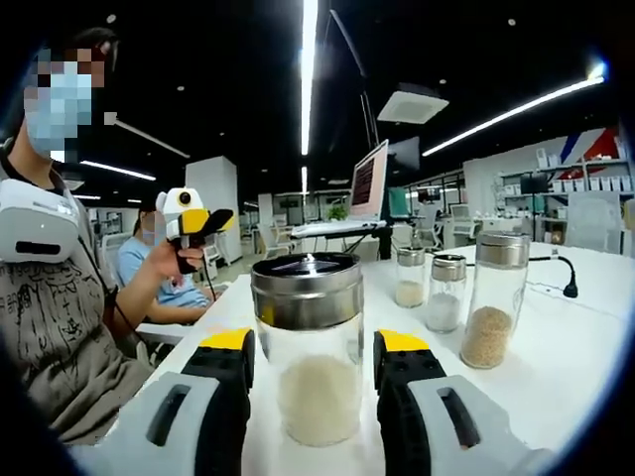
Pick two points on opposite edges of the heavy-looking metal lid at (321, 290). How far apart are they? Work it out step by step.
Physical size: about 4.9 cm
Edges: (253, 296), (363, 287)
Size in the image = sqrt((363 - 253)^2 + (296 - 287)^2) = 110 px
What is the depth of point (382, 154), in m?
0.57
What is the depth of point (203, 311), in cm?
71.2
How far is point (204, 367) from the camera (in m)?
0.06
